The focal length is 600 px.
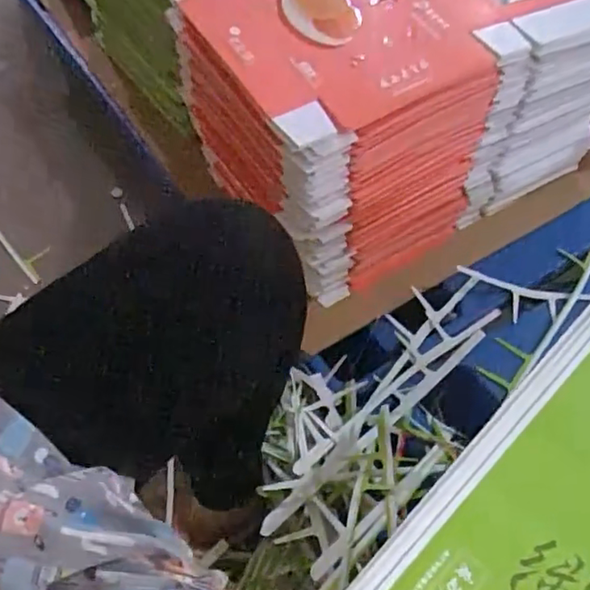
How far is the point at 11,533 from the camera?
0.971ft

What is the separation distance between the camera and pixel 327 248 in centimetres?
68.2

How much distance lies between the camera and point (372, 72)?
62.2 centimetres

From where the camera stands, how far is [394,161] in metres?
0.606

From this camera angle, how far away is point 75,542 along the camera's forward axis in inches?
11.83

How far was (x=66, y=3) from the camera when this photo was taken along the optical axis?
3.545 ft

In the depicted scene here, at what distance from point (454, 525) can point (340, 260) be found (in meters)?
0.381

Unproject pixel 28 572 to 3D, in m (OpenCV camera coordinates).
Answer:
(-0.134, 0.140, 0.291)

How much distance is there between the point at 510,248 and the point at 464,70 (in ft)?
1.018

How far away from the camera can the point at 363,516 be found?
1.786 ft

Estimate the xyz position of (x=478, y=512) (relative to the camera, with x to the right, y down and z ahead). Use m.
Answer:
(0.126, 0.150, 0.397)

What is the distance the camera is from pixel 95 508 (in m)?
0.331

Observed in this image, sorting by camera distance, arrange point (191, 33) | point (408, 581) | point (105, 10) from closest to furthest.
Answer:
point (408, 581)
point (191, 33)
point (105, 10)

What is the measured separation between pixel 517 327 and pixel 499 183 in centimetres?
18.5

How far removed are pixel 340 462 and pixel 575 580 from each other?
0.269 meters

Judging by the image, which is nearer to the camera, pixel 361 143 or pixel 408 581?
pixel 408 581

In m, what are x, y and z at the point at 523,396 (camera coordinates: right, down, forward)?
(0.173, 0.078, 0.446)

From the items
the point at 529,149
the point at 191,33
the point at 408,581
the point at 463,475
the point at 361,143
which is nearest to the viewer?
the point at 408,581

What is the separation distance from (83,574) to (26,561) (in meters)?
0.029

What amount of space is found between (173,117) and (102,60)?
6.70 inches

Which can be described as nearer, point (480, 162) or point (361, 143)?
point (361, 143)

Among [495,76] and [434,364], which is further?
[434,364]

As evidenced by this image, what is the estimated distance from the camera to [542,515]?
0.398 metres
